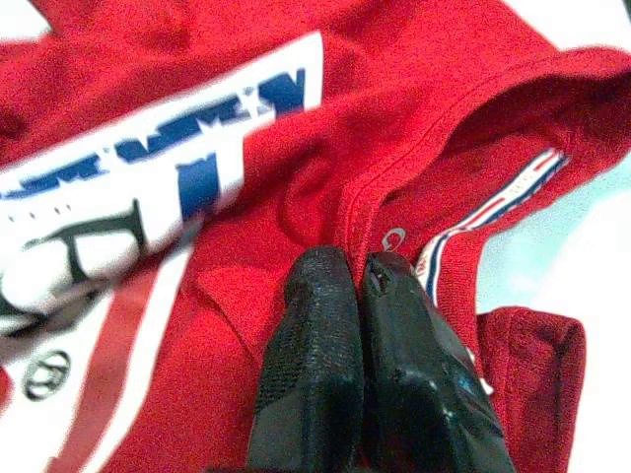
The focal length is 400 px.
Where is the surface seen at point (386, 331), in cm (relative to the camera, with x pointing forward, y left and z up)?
(6.4, -1.1, -1.5)

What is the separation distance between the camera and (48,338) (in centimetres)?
12.6

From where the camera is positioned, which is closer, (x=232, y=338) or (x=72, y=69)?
(x=232, y=338)

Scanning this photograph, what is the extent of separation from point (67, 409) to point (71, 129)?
0.292 ft

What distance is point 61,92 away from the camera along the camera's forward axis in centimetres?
14.4

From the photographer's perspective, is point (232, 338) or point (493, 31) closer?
point (232, 338)

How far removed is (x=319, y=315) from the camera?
6.5cm

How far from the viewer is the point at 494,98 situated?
4.72 inches

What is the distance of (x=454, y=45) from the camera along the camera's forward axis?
14.9 centimetres

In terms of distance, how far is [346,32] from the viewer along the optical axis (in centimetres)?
15.0

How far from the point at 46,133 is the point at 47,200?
26 millimetres

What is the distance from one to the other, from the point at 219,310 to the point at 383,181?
0.182 feet

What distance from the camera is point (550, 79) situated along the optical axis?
0.122 metres

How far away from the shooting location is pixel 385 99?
0.123m

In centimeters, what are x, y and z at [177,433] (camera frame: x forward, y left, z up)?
(9.7, 3.4, -4.7)

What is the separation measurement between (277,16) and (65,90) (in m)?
0.083

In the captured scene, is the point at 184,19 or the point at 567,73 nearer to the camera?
the point at 567,73

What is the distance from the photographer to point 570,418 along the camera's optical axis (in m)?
0.093

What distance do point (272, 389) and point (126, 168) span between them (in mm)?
94

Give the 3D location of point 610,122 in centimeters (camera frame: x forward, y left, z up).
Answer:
(13.1, -9.7, 3.8)
